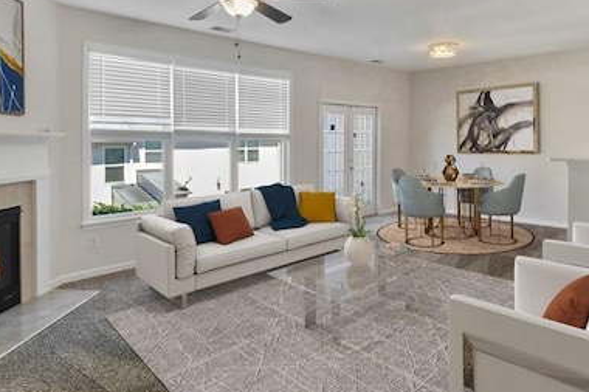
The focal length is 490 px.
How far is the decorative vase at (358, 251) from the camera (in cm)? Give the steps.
Opposite edges: (343, 251), (374, 251)
Actual size ≈ 25.6 cm
Size in the image = 374 − 343 = 31 px
Distance = focal length × actual size ÷ size in the image = 490 × 25.6 ÷ 31 = 404.6 cm
